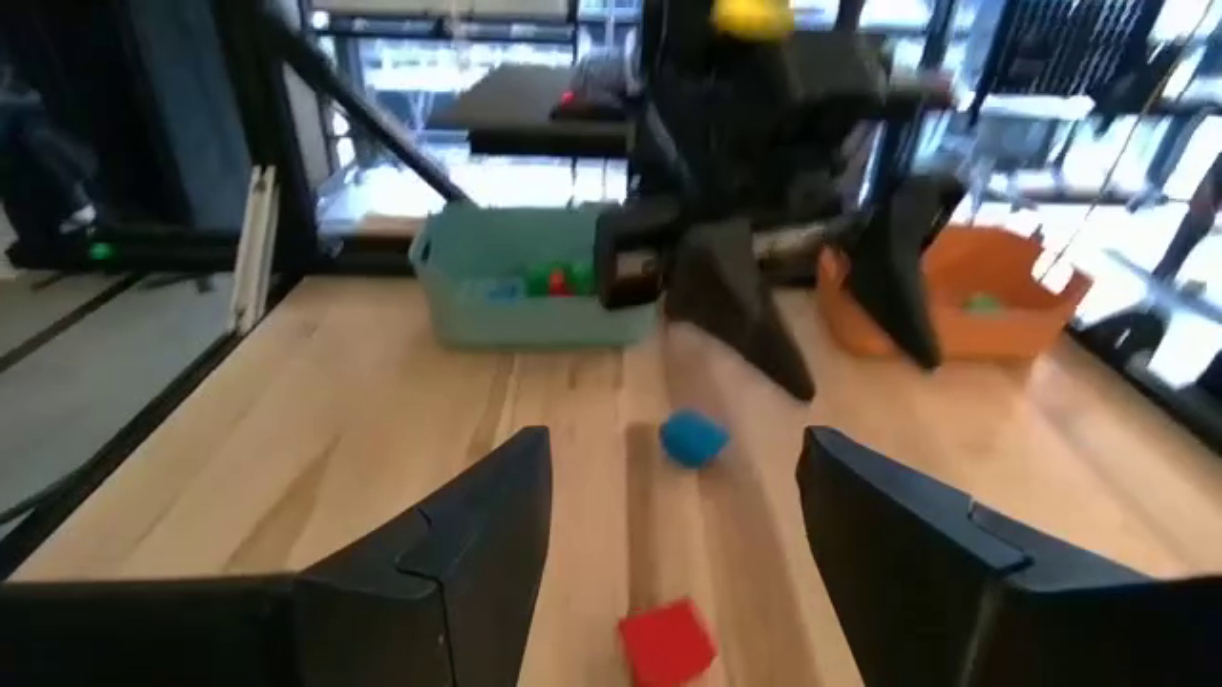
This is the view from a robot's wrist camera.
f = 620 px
[INFO] object width the blue block @ 694,437: 3.8cm.
[INFO] the boxy red block @ 669,642 to the blue block @ 694,437 dist: 14.1cm.
[INFO] front-most of the blue block @ 694,437, the boxy red block @ 669,642: The boxy red block.
